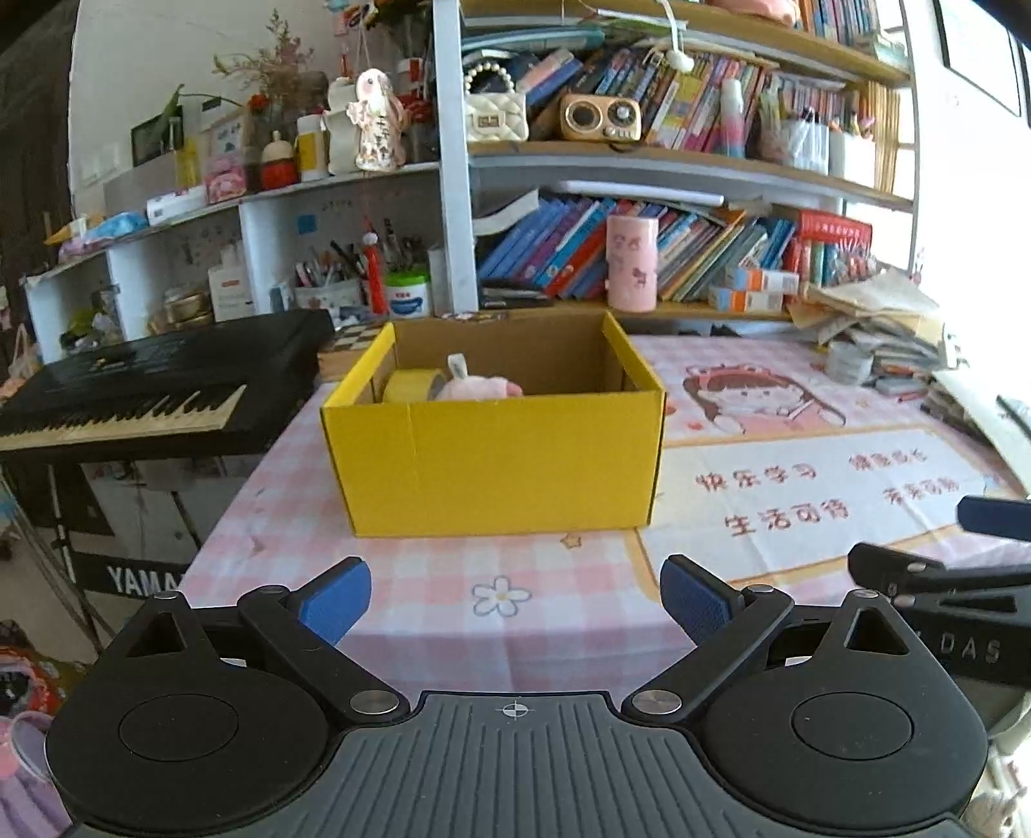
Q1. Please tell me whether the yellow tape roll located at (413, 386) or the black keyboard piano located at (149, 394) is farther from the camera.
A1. black keyboard piano

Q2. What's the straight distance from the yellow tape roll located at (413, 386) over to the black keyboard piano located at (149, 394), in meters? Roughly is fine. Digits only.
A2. 0.54

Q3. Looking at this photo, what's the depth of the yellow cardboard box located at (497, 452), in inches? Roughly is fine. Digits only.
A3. 13

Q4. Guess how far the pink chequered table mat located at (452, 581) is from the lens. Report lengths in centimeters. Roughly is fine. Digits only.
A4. 32

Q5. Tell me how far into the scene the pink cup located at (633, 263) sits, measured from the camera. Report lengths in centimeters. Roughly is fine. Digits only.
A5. 73

